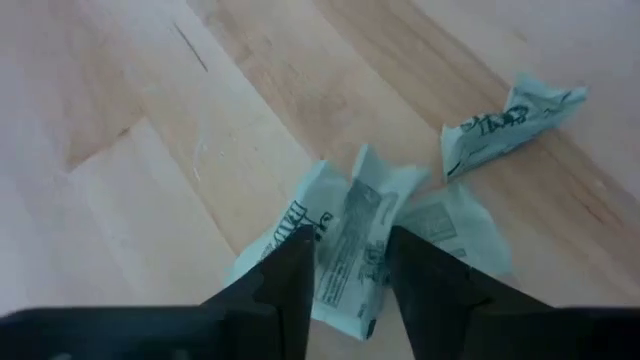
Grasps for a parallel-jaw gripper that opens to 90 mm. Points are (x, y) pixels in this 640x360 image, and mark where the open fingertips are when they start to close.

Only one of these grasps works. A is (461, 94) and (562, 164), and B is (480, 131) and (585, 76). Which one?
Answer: A

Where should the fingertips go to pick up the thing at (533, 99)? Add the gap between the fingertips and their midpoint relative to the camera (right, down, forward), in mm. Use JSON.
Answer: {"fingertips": [[398, 180], [583, 74]], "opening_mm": 77, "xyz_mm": [61, -20, 116]}

